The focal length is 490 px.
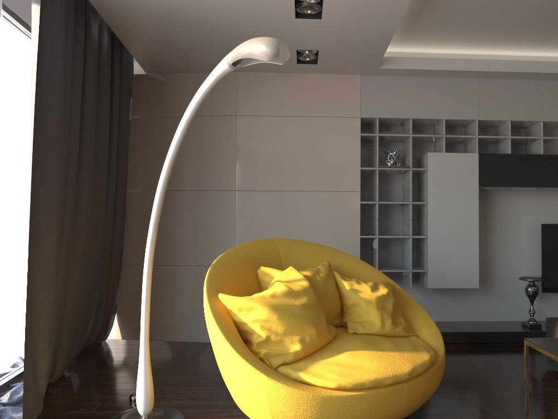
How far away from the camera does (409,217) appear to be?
4.52 meters

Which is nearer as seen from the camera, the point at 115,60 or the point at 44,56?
the point at 44,56

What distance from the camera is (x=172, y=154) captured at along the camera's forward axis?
2.47 meters

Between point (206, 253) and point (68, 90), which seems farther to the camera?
point (206, 253)

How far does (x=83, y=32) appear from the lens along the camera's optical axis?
350 cm

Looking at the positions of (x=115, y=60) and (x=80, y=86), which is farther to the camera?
(x=115, y=60)

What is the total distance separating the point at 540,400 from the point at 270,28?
3.09 meters

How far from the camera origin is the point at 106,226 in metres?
4.26

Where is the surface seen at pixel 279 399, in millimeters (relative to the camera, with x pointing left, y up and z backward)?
(-4, -833, -2174)

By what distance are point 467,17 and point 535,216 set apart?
2307mm

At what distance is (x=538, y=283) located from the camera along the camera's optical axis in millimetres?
4801

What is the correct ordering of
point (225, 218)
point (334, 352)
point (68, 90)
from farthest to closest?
point (225, 218) → point (68, 90) → point (334, 352)

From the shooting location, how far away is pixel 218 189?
463cm

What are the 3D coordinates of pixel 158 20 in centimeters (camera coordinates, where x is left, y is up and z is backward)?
(83, 131, -352)

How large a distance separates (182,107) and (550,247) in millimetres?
3863

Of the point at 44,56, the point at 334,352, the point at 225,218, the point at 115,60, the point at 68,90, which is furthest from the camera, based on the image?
the point at 225,218

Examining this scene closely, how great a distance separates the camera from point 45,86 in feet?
9.98

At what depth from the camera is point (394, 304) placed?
302cm

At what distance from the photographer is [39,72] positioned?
3.01 m

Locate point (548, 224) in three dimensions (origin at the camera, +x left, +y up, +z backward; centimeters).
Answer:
(-271, -15, -467)

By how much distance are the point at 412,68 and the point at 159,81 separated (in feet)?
7.77

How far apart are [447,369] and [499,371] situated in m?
0.39

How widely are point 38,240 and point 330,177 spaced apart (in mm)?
2474
